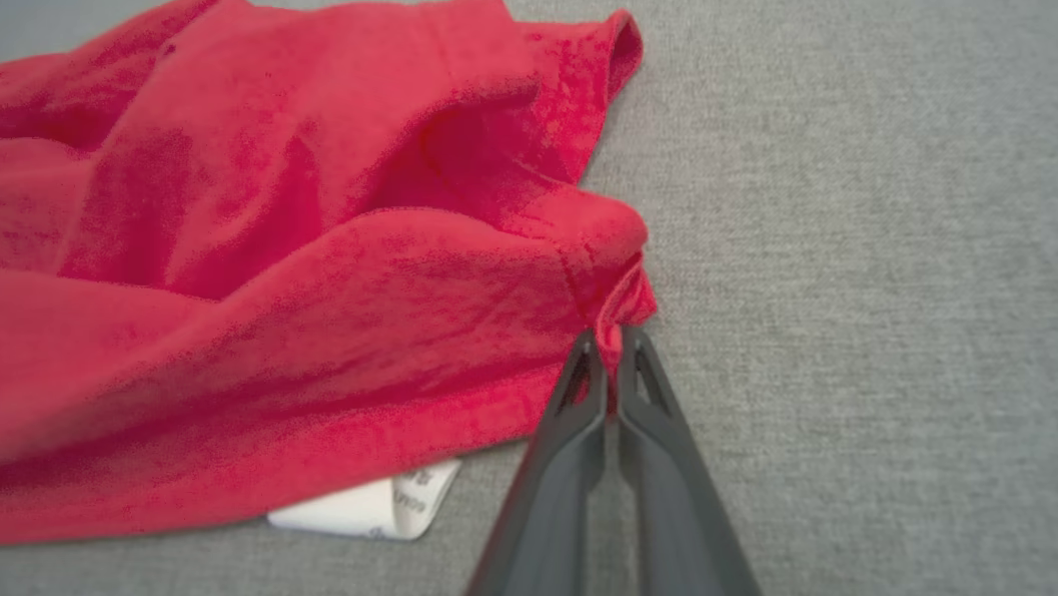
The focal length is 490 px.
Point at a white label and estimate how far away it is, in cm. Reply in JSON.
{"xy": [372, 508], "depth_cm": 9.4}
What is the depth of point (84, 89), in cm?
14.2
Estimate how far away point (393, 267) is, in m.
0.09
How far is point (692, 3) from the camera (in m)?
0.17
